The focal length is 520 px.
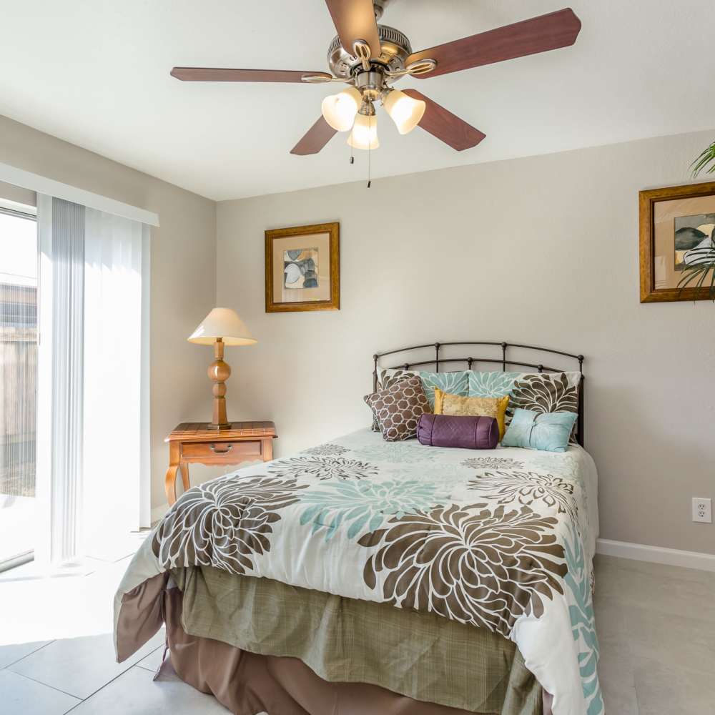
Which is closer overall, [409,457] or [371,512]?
[371,512]

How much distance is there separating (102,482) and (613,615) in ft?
9.39

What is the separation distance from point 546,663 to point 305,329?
9.71ft

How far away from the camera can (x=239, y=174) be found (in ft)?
11.7

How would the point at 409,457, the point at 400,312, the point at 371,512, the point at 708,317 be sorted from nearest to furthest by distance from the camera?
the point at 371,512, the point at 409,457, the point at 708,317, the point at 400,312

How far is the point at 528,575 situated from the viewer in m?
1.28

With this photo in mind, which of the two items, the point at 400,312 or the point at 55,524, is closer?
the point at 55,524

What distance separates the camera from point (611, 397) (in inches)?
119

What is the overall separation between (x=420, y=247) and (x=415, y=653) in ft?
8.59

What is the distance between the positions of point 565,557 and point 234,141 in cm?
273

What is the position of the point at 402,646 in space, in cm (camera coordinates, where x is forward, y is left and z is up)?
(144, -12, -80)

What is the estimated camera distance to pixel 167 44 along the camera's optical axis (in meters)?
2.04

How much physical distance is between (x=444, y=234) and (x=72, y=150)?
2.29 meters

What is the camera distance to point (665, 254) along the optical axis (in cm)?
289

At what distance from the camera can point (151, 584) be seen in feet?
5.93

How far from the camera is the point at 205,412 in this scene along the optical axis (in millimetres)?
4098

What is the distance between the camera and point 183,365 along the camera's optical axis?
12.7ft

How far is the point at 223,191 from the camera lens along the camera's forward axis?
3.94 meters

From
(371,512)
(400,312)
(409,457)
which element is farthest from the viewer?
(400,312)

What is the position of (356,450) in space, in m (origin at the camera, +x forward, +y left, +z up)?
(2.56, 0.01, -0.45)

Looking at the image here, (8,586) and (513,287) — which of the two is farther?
(513,287)

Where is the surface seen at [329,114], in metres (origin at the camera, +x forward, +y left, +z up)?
(1.76, 0.10, 0.82)

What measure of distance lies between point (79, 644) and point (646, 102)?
3506 mm
